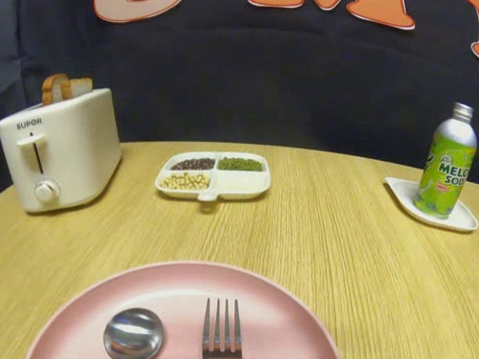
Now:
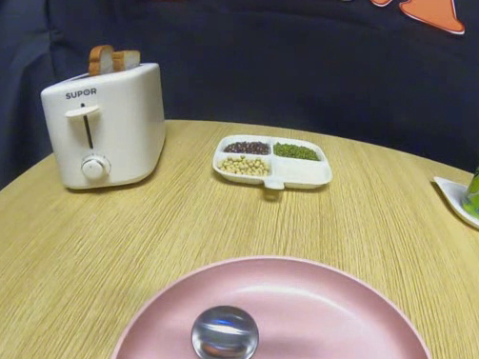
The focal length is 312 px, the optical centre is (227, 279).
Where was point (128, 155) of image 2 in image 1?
[76, 179]
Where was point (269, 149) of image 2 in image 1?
[215, 163]
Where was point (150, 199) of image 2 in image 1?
[96, 218]
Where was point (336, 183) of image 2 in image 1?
[276, 191]
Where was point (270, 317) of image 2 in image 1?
[180, 318]
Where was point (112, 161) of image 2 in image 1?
[62, 184]
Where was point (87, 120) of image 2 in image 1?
[36, 148]
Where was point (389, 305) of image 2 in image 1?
[297, 302]
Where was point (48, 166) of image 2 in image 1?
[13, 190]
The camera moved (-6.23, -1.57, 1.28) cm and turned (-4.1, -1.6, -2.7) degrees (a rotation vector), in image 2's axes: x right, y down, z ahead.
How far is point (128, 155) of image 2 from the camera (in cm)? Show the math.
Same point in image 1: (76, 179)
Lens distortion: too large to triangulate
Depth by eye ~ 33.1 cm
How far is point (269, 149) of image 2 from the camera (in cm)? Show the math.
Same point in image 1: (215, 163)
Lens distortion: too large to triangulate
Depth by eye ~ 43.9 cm
